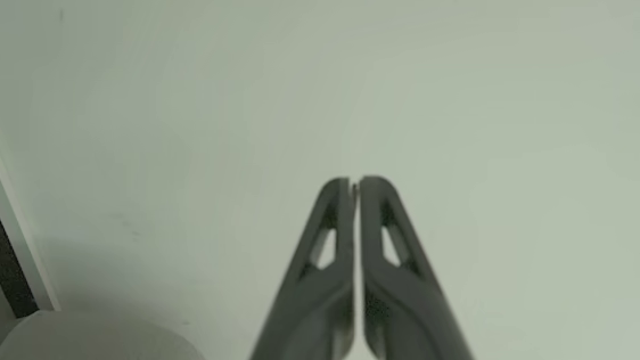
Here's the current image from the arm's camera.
1. Give me the range from the camera to the spot at pixel column 628, row 45. Use a full sentence.
The range from the camera to the spot at pixel column 628, row 45 is 0.577 m.
2. What's the difference between how far the spot at pixel column 107, row 247 is and how far the spot at pixel column 323, row 34 is from the camera? Use a full sentence.
Relative to the spot at pixel column 323, row 34, the spot at pixel column 107, row 247 is further back by 0.193 m.
3. distance from camera to the spot at pixel column 577, row 304? Use a full sentence.
Measured from the camera, the spot at pixel column 577, row 304 is 0.801 m away.
4. What's the camera depth reading for the spot at pixel column 572, row 238? Use a full sentence.
Seen from the camera, the spot at pixel column 572, row 238 lies at a depth of 0.733 m.
5. What's the distance to the spot at pixel column 169, row 24 from the camera position? Use a full sentence.
From the look of it, the spot at pixel column 169, row 24 is 0.591 m from the camera.
6. is the spot at pixel column 618, row 124 closer than 0.5 m to the camera
no
